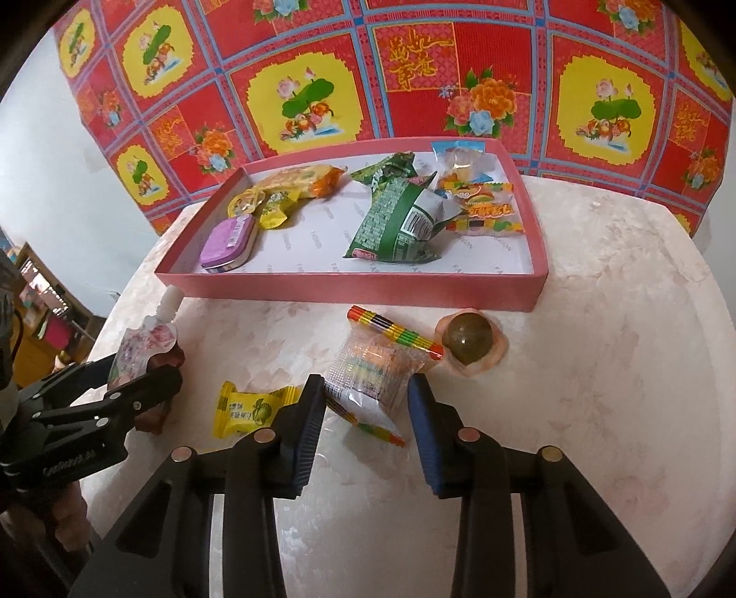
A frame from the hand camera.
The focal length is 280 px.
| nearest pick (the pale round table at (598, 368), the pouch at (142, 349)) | The pale round table |
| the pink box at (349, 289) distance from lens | 15.3 centimetres |
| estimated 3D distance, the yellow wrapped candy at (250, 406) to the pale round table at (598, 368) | 18.3 centimetres |
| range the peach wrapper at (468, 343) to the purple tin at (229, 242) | 19.3 centimetres |
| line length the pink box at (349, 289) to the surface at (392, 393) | 6.5 centimetres |
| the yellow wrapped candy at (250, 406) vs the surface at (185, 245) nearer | The yellow wrapped candy at (250, 406) |
